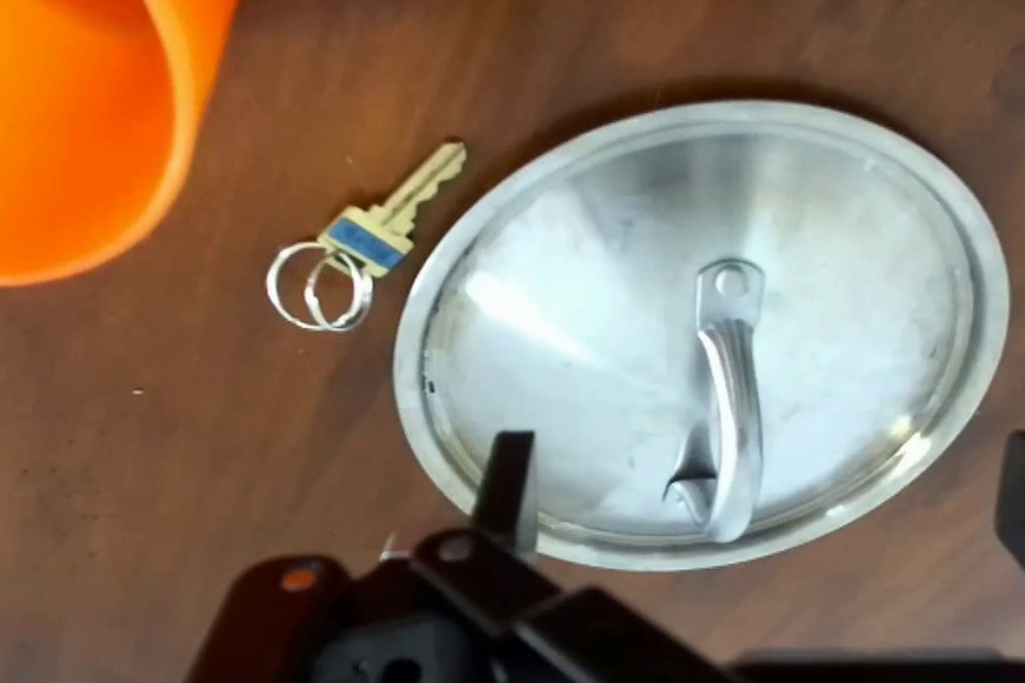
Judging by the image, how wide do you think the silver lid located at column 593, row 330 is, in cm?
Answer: 18.7 centimetres.
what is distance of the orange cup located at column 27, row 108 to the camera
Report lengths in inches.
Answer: 6.5 inches.
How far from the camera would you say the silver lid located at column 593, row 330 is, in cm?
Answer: 26.1 centimetres.
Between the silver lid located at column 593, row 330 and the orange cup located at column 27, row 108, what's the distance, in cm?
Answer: 14.8 centimetres.
